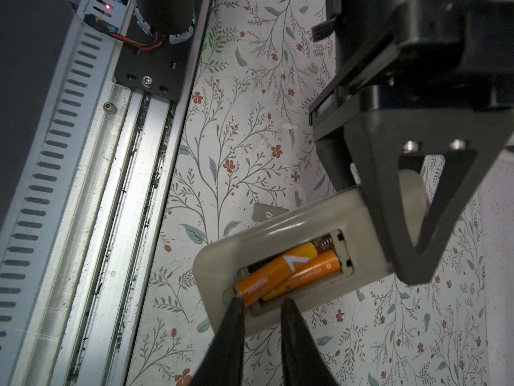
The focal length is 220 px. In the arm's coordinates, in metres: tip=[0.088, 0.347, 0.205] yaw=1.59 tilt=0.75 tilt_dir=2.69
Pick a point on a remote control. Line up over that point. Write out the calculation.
Remote control: pixel (290, 227)
Spot straight below the gripper: (254, 305)
Error right in the picture ≈ 0.016 m
Error up in the picture ≈ 0.034 m
Picture right, in the arm's axes = (cos(yaw), sin(yaw)) = (cos(1.59), sin(1.59)) = (-0.019, 1.000)
Picture up, in the arm's axes = (-sin(yaw), cos(yaw)) = (-1.000, -0.019)
Move = error right × picture right + error up × picture up = 0.016 × (-0.019, 1.000) + 0.034 × (-1.000, -0.019) = (-0.034, 0.015) m
Goal = tip + move = (0.088, 0.347) + (-0.034, 0.015) = (0.054, 0.362) m
Distance to move = √((-0.034)² + 0.015²) = 0.037 m
Lined up already (within 0.02 m)? 0.037 ≥ 0.02, so no
